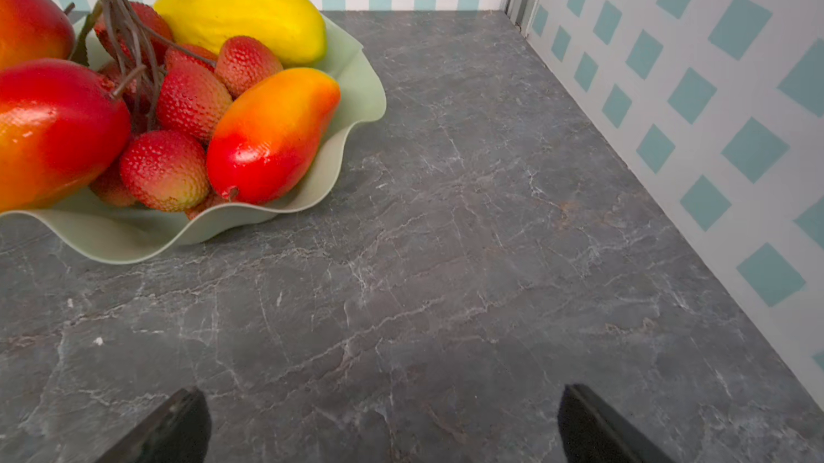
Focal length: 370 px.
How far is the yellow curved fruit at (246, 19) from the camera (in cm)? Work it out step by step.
True size ≈ 11.4 cm
Endpoints: (154, 3), (325, 33)
Size in the image = sqrt((325 - 154)^2 + (33 - 3)^2) = 174 px
Depth = focal length * true size / size in the image = 370 * 11.4 / 174 = 24.2 cm
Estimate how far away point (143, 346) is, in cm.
18.1
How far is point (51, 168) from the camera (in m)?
0.15
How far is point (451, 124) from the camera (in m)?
0.31
